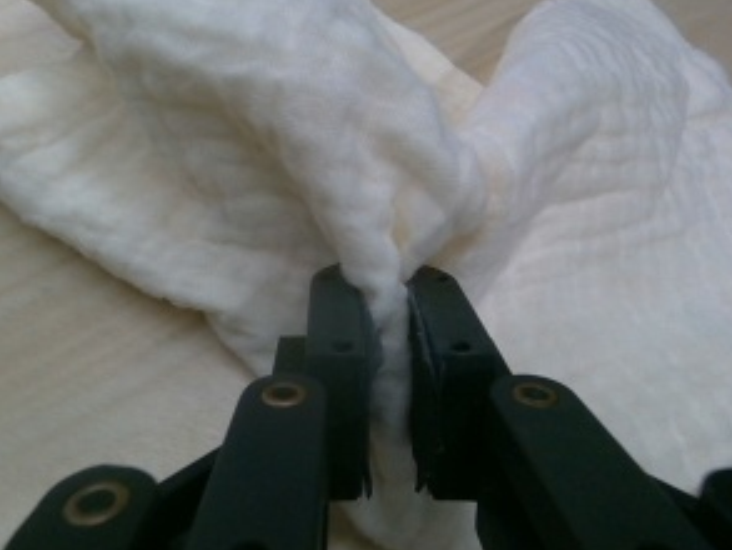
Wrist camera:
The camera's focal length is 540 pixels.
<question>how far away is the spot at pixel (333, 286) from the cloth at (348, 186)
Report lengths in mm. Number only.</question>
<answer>17</answer>
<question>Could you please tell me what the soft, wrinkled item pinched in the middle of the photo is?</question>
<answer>A piece of cloth</answer>
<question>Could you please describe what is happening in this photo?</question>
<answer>A gripper with two dark jaws is pinching a fold of crumpled white cloth. The cloth is spread loosely over a pale surface with a wood-like grain.</answer>
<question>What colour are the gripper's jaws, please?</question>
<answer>Black</answer>
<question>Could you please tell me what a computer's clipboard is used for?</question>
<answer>It temporarily holds copied or cut content so that it can be pasted elsewhere.</answer>
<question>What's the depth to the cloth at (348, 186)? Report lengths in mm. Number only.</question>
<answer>91</answer>
